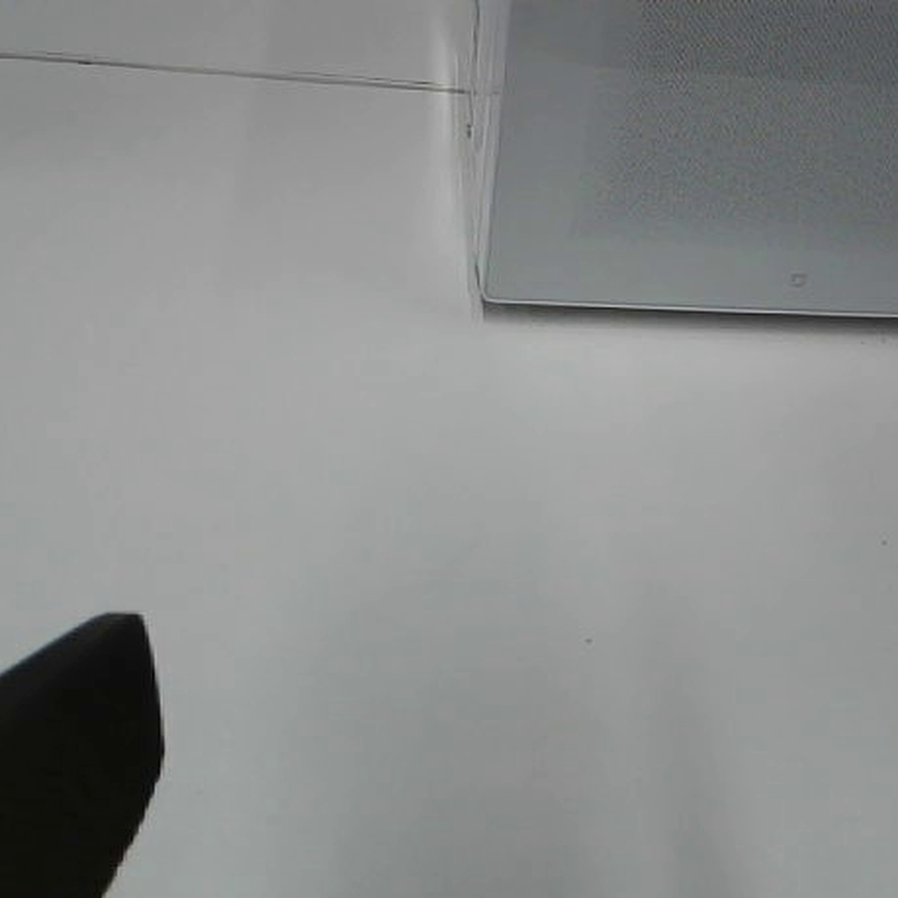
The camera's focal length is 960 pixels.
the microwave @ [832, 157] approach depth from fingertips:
38.7 cm
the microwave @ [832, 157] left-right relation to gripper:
Right
